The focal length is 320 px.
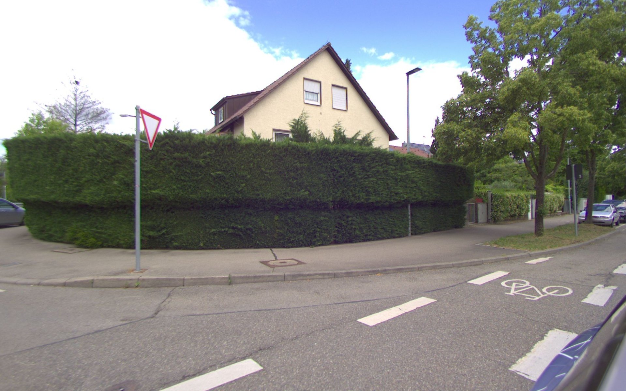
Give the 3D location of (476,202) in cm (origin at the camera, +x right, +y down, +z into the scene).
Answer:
(905, 54, 1745)

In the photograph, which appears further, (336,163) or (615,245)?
(615,245)

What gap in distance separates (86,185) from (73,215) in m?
1.27

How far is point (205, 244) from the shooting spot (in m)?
8.54

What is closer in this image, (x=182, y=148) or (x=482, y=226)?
(x=182, y=148)

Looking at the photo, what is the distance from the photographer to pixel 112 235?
8.63 metres

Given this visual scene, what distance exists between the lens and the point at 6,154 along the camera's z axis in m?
10.0

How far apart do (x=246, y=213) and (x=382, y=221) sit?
4724mm

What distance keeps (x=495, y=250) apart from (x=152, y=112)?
361 inches

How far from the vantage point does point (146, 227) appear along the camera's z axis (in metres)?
8.44

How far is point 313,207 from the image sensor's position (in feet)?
31.0

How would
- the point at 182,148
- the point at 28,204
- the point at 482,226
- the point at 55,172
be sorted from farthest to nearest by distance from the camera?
the point at 482,226 → the point at 28,204 → the point at 55,172 → the point at 182,148

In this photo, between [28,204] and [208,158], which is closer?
[208,158]

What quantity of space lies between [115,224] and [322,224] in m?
5.60

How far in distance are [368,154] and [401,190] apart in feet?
6.79

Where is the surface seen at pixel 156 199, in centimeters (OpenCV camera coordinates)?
(-387, 20, 821)

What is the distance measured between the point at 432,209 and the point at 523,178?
2079 centimetres

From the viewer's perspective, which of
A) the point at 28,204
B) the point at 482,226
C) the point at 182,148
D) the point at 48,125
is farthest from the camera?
the point at 48,125

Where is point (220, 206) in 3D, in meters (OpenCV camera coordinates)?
(-2.33, 0.38, 8.58)

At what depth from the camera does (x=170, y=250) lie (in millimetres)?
8236

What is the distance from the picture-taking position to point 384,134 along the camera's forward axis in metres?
20.3

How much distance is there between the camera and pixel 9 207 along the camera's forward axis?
47.7 feet

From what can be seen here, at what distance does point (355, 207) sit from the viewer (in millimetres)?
10335
